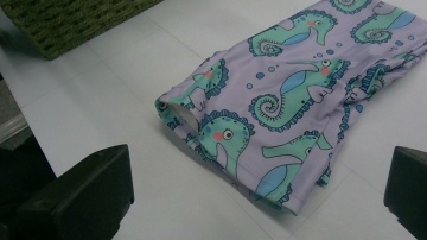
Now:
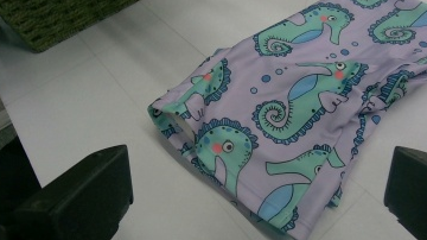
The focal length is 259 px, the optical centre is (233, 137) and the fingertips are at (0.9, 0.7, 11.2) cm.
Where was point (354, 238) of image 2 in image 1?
[342, 211]
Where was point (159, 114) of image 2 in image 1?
[165, 108]
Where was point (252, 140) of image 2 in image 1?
[250, 128]
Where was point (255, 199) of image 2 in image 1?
[253, 178]
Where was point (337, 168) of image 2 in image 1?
[325, 150]
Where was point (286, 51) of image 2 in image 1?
[277, 52]
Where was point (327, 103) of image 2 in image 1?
[315, 95]
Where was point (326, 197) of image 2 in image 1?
[317, 174]
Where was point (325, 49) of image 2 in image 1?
[312, 49]
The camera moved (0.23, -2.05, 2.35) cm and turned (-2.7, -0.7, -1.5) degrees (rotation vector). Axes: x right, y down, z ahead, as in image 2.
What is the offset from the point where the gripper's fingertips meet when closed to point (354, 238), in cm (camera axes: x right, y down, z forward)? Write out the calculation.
Match in image 1: (342, 211)
Lens distortion: small
With the camera's turn undone = (342, 211) rotated by (2.7, 0.7, 1.5) degrees = (343, 201)
Parallax in y = 201 - 238 = -37 px
Pixels from centre = 201 - 137 = 64 px
Depth = (focal length × move down - pixels from centre × move ahead) / parallax = (259 × (-2.05) - 64 × 2.35) / (-37) = (-530.95 - 150.4) / (-37) = -681.35 / (-37) = 18.4 cm
Right of the camera = (x - centre x) × depth / focal length = (354 - 233) × 18.4 / 259 = 8.6 cm
Down from the camera = (y - centre y) × depth / focal length = (238 - 137) × 18.4 / 259 = 7.2 cm
From the fingertips = (right, down, depth) - fingertips = (8.6, 7.2, 18.4) - (0.9, 0.7, 11.2) = (7.7, 6.5, 7.2) cm
Would the fingertips close on that exact spot? no
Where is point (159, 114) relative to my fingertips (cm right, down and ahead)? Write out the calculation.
Match in image 1: (165, 108)
Lens distortion: small
With the camera's turn undone = (165, 108) rotated by (2.7, 0.7, 1.5) degrees = (169, 94)
Parallax in y = 94 - 114 = -20 px
Pixels from centre = 94 - 137 = -43 px
Depth = (focal length × move down - pixels from centre × move ahead) / parallax = (259 × (-2.05) - (-43) × 2.35) / (-20) = (-530.95 - (-101.05)) / (-20) = -429.9 / (-20) = 21.5 cm
Right of the camera = (x - centre x) × depth / focal length = (159 - 233) × 21.5 / 259 = -6.1 cm
Down from the camera = (y - centre y) × depth / focal length = (114 - 137) × 21.5 / 259 = -1.9 cm
From the fingertips = (right, down, depth) - fingertips = (-6.1, -1.9, 21.5) - (0.9, 0.7, 11.2) = (-7.0, -2.6, 10.3) cm
Would the fingertips close on that exact spot? no
